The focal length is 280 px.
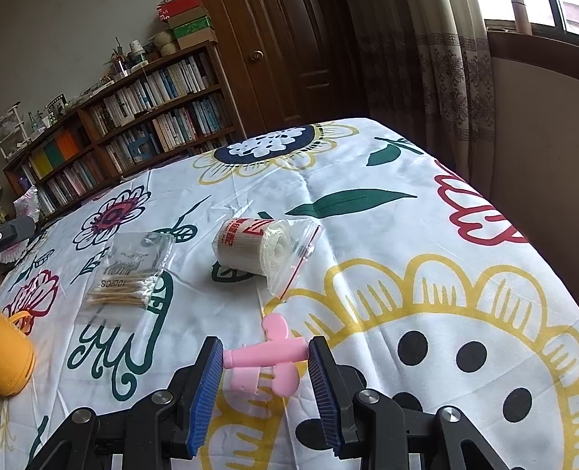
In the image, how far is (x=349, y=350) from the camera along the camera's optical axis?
133 millimetres

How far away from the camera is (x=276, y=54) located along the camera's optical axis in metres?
1.41

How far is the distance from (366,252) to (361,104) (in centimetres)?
169.8

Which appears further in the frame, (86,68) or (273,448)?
(86,68)

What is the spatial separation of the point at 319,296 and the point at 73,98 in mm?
1934

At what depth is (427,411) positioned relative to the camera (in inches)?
3.85

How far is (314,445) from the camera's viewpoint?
98mm

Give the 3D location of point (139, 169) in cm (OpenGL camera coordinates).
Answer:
(-85.6, 40.9, -143.5)

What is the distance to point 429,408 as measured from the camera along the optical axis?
0.10 m

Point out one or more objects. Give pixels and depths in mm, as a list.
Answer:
- pink toy (266, 358): 115 mm

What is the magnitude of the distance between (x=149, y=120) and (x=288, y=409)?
1622mm

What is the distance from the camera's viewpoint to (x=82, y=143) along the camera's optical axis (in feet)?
4.26

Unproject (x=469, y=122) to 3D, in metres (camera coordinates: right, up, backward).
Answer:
(0.729, 0.478, -0.904)

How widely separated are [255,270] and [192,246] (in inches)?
3.42

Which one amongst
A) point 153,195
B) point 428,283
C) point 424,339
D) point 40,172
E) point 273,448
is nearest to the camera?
point 273,448

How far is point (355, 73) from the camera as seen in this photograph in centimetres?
150.6

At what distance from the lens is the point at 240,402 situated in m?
0.12

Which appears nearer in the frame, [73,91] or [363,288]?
[363,288]
